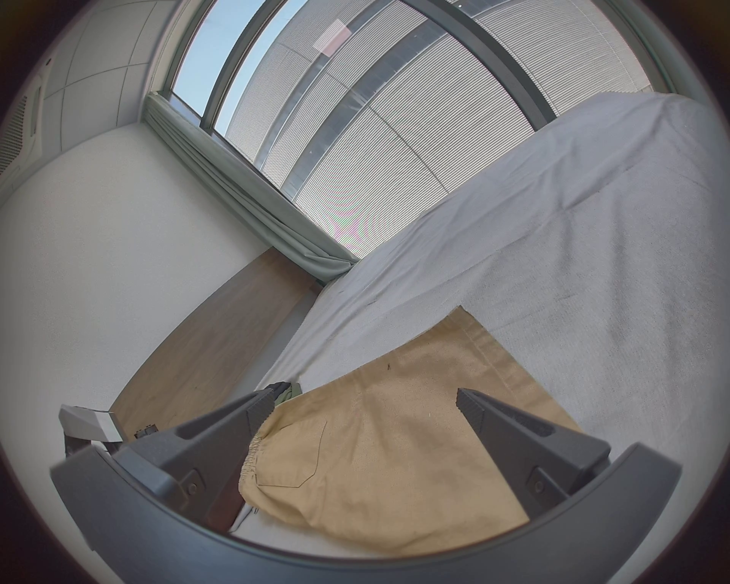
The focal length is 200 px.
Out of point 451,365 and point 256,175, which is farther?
point 256,175

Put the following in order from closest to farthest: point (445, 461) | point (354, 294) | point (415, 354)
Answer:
point (445, 461)
point (415, 354)
point (354, 294)

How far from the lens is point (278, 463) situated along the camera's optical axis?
22.6 cm

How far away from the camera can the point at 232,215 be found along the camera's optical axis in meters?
1.18

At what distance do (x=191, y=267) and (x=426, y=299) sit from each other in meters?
1.20

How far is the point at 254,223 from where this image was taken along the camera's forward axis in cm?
111.9

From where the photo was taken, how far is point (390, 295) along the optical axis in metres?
0.49

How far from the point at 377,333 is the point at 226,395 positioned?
816mm

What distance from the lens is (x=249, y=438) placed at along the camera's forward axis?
0.06 m

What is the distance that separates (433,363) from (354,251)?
1.11 meters

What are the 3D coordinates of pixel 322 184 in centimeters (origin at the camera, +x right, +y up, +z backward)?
(-24.5, 65.0, -108.1)

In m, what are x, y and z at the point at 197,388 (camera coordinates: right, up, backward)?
(-0.727, -0.419, -0.647)

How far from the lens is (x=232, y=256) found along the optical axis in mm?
1077

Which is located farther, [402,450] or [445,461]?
[402,450]

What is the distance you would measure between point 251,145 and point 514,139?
163.7 cm

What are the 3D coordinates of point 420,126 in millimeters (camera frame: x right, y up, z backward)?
(279, 813, -765)

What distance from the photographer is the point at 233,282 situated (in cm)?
99.9

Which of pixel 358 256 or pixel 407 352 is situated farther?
pixel 358 256

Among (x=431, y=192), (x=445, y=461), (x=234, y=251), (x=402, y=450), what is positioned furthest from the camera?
(x=234, y=251)

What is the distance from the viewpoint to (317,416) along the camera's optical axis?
30.0 centimetres

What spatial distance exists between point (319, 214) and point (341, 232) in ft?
0.62

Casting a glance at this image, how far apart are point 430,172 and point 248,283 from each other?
1181 mm

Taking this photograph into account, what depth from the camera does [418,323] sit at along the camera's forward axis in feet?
1.05
